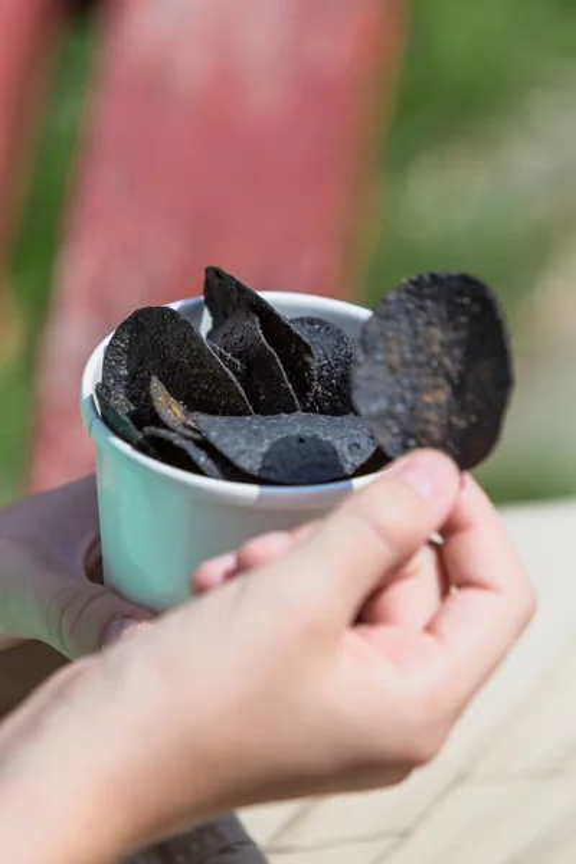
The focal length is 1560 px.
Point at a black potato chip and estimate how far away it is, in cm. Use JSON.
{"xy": [435, 369], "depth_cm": 43.6}
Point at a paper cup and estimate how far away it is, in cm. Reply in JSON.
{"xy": [190, 503], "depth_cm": 45.4}
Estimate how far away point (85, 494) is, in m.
0.58
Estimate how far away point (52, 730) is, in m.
0.39
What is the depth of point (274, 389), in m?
0.48
